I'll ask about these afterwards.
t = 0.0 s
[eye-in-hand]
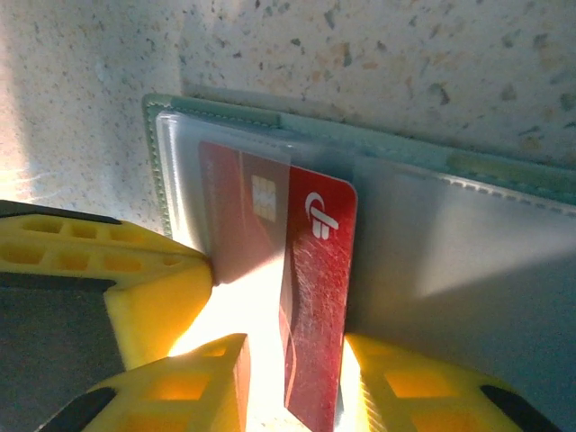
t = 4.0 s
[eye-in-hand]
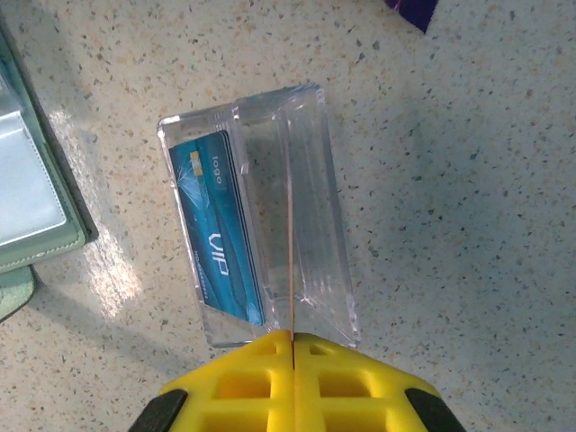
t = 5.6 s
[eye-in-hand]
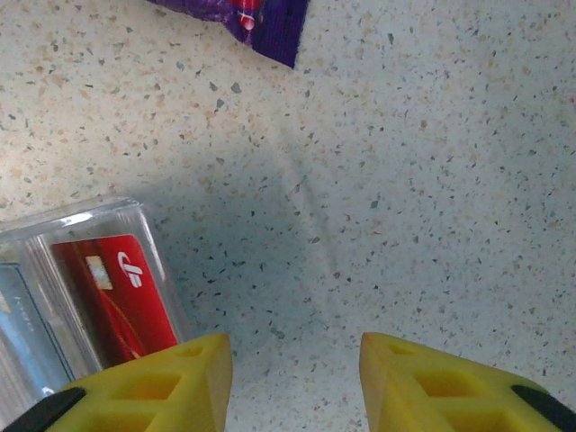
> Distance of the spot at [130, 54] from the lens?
132 mm from the camera.
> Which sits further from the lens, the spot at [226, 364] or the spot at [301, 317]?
The spot at [301, 317] is the farther one.
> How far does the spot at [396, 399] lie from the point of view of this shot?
It's 64 mm away.
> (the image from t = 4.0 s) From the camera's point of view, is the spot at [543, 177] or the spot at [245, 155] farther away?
My answer is the spot at [543, 177].
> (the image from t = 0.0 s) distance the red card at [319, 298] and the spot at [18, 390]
That's roughly 76 mm.
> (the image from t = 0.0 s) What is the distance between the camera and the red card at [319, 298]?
Maybe 94 mm.
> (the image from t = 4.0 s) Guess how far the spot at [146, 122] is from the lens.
Somewhere near 186 mm.
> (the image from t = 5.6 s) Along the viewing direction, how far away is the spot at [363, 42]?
I'd say 147 mm.
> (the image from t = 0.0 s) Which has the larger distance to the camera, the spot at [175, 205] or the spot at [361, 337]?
The spot at [175, 205] is further away.
